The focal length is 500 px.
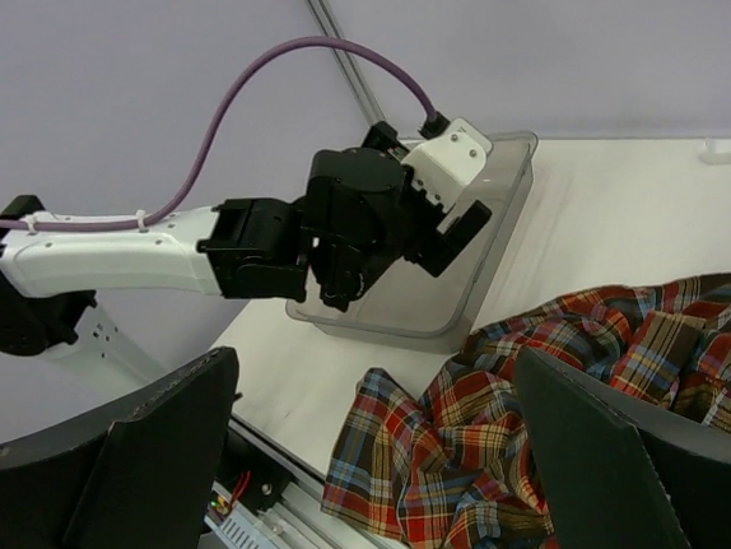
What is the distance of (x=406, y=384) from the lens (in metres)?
0.691

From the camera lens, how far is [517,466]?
43.5 cm

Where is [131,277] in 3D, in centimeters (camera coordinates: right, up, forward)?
(-19.8, -0.2, 42.6)

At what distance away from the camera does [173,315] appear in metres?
0.942

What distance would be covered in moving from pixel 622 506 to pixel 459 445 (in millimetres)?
465

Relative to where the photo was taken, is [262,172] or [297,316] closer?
[297,316]

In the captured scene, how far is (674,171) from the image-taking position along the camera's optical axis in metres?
0.731

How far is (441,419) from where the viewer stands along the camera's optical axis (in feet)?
1.843

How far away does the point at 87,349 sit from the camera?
1.664 ft

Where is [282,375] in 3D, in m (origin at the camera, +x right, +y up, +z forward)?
(-0.137, -0.166, 0.821)

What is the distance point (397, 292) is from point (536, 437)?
70.1 cm

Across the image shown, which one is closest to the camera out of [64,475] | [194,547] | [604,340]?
[64,475]

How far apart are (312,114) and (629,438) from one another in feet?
3.539

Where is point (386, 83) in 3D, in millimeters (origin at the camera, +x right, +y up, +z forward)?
(46, 419, 1098)

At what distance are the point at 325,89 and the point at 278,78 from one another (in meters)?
0.123

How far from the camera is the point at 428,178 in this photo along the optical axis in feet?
1.378

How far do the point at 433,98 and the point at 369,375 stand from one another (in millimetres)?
655

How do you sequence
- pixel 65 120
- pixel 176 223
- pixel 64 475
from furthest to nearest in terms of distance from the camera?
pixel 65 120 > pixel 176 223 > pixel 64 475

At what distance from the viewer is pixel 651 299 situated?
0.602 metres

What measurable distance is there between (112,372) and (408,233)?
35.2 cm

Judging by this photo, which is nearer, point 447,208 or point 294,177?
point 447,208

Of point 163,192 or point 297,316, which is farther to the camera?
point 163,192

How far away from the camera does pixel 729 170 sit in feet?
2.248
